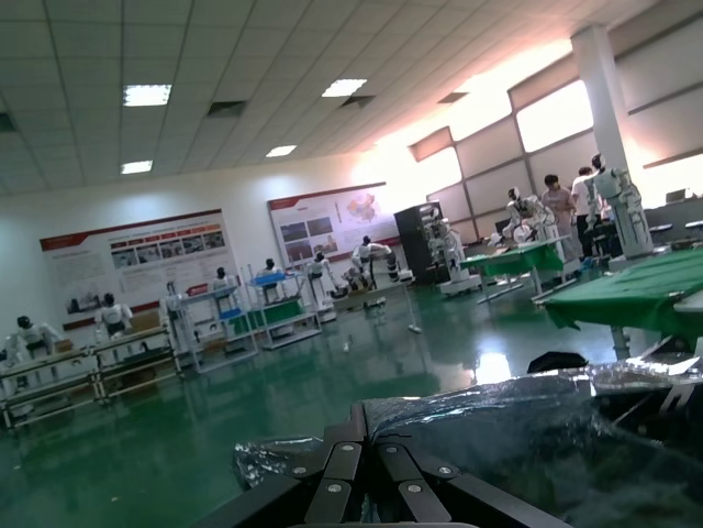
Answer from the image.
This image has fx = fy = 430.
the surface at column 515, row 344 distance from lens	12.5 feet.
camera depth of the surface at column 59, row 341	18.5 feet.
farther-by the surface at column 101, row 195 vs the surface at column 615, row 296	17.0 feet.
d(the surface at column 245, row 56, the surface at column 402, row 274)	9.8 feet.
